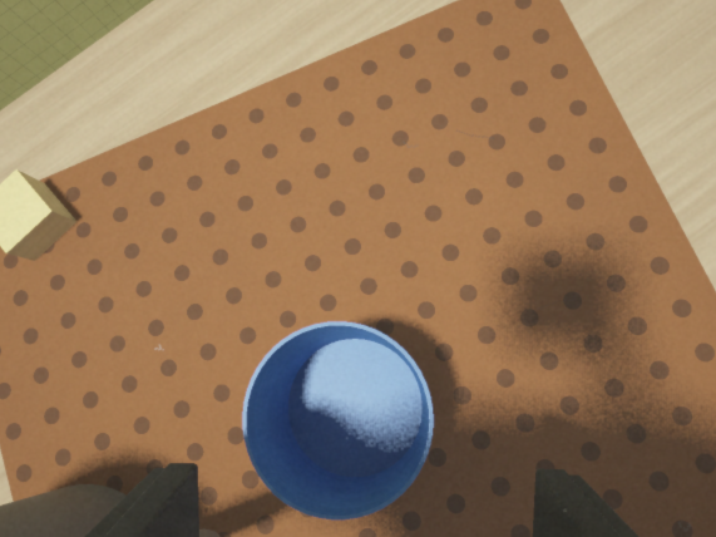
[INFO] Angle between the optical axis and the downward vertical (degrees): 13
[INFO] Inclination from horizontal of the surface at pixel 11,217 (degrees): 0
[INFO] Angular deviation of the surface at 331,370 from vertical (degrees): 90
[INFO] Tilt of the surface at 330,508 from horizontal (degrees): 87
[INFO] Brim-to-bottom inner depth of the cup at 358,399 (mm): 40
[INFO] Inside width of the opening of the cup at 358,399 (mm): 52
